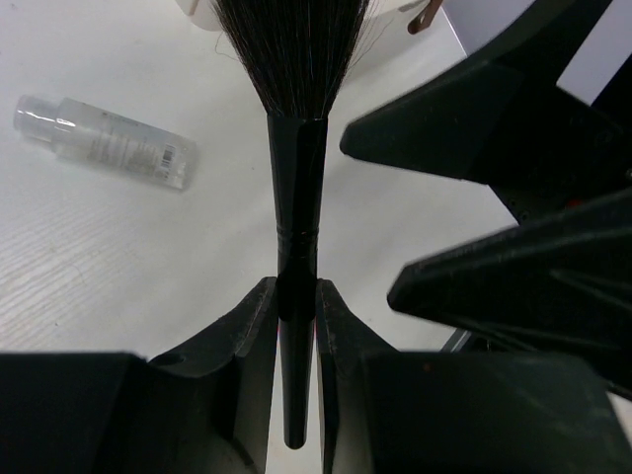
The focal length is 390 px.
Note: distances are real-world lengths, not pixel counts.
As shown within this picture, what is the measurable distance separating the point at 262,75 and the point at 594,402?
9.7cm

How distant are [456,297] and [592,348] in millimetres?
44

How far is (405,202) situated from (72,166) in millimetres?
330

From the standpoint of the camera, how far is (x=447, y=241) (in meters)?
0.48

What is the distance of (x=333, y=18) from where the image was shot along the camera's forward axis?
0.09 m

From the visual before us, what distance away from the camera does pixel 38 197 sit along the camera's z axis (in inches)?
10.72

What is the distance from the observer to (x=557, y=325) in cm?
9.7

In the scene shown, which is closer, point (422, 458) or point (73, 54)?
point (422, 458)

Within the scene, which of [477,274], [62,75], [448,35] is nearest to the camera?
[477,274]

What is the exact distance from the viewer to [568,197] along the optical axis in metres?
0.14

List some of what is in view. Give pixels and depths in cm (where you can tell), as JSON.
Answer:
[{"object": "thin black brush", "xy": [297, 189], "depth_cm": 12.0}, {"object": "clear vial", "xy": [104, 143]}]

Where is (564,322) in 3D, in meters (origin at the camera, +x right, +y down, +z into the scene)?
(0.063, 0.020, 0.096)

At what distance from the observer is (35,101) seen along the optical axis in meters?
0.26

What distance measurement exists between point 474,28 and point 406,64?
0.19 m

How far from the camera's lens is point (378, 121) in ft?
0.48

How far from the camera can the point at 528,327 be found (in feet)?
0.32

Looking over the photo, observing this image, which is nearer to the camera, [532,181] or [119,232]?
[532,181]

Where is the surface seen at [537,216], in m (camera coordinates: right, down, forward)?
(0.092, -0.011, 0.155)
